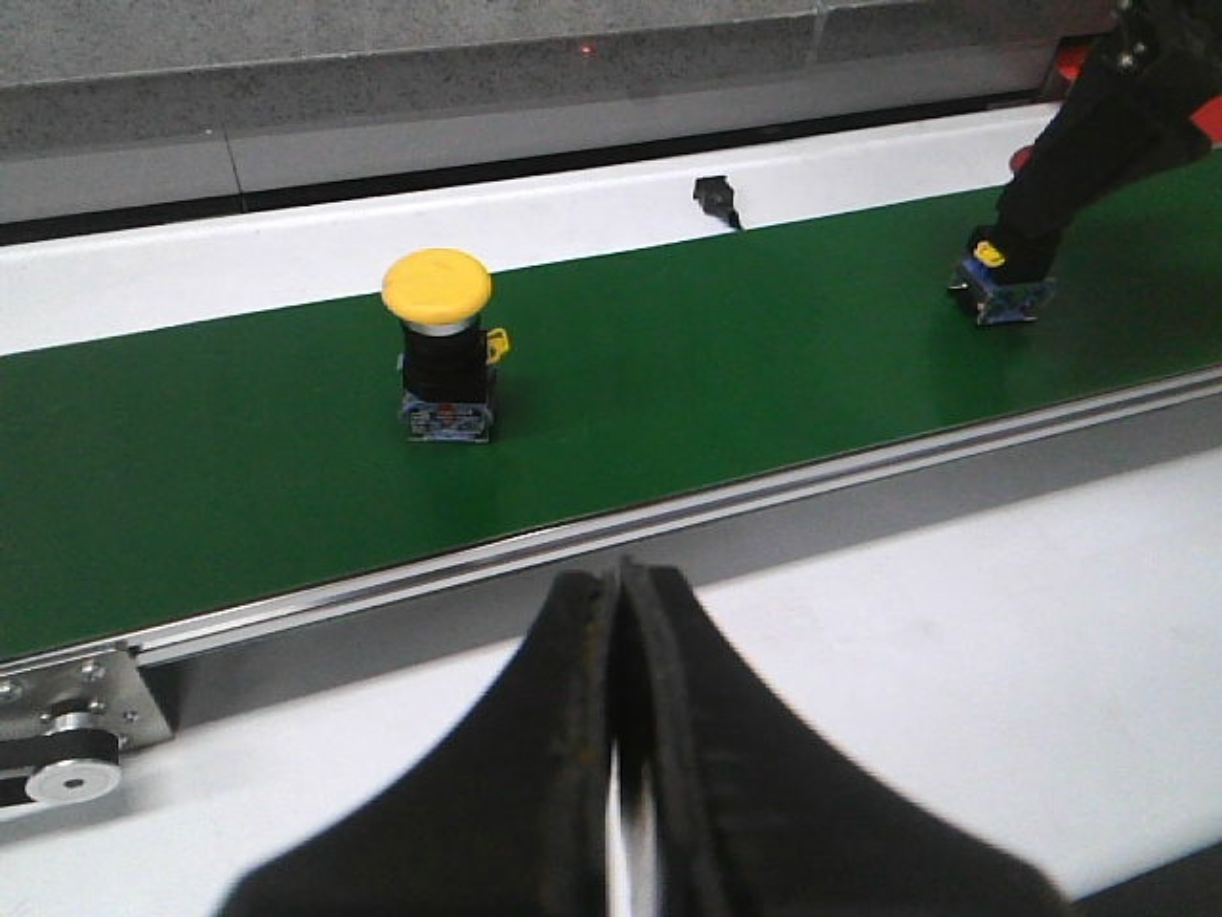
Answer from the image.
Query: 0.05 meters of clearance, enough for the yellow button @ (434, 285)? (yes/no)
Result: yes
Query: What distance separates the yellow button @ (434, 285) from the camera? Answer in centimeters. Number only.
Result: 31.5
